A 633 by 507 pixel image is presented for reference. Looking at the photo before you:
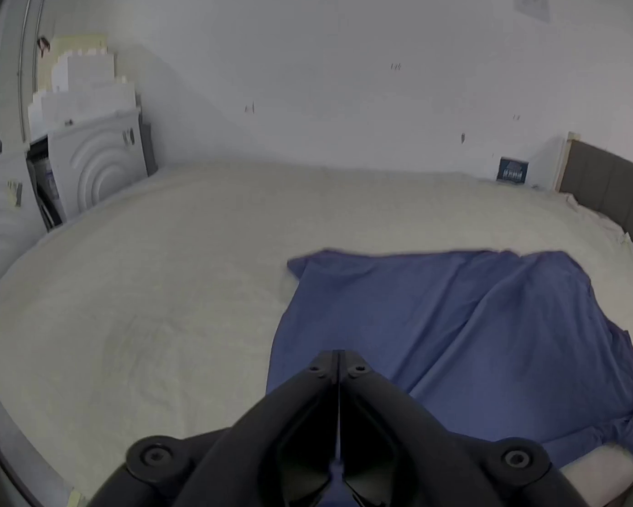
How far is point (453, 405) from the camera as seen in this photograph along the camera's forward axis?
0.243 meters

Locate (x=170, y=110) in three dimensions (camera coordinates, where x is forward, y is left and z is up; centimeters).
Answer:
(109.8, 79.1, 73.6)

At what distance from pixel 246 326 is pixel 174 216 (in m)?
0.453

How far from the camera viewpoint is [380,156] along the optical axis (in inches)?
42.92

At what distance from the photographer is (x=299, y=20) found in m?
0.801

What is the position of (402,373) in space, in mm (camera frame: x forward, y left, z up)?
(282, -102, -148)

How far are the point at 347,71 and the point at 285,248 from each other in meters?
0.872

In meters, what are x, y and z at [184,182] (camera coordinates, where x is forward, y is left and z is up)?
(0.887, 0.509, 0.263)

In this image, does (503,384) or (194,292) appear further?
(194,292)

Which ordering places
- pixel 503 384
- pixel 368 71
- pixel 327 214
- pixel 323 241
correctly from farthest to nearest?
pixel 368 71 → pixel 327 214 → pixel 323 241 → pixel 503 384

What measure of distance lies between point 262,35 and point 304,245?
1020mm

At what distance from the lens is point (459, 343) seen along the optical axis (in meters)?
0.301

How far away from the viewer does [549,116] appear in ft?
2.607

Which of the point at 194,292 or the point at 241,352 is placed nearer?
the point at 241,352

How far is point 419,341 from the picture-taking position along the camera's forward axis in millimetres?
316

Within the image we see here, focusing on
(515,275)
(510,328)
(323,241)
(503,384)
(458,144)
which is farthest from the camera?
(458,144)

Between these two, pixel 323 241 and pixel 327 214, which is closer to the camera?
pixel 323 241

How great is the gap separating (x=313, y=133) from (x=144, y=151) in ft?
3.041

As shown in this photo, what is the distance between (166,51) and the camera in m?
0.913

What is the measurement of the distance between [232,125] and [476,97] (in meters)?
1.148

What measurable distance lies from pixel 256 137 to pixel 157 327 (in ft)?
3.379

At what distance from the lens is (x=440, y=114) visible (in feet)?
3.081

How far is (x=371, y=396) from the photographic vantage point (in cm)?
7.5
